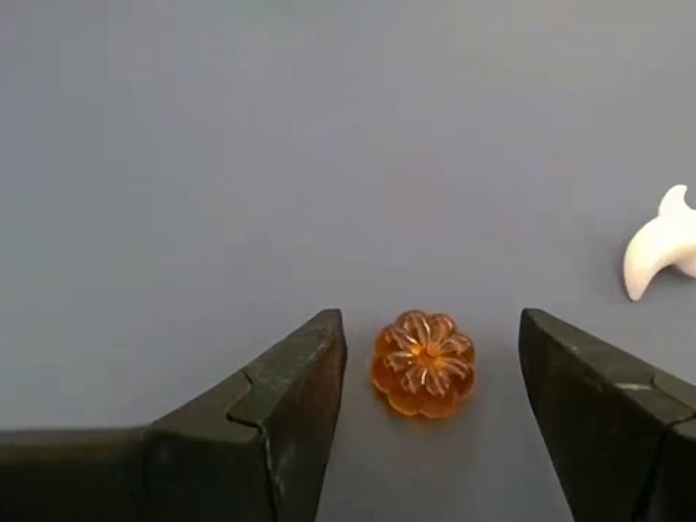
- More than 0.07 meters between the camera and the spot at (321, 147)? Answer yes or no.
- yes
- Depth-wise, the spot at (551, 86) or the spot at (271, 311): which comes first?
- the spot at (271, 311)
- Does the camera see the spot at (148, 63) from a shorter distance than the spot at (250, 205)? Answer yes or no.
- no
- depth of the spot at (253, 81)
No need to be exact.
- roughly 0.15 meters
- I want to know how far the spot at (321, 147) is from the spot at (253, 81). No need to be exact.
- roughly 0.03 meters
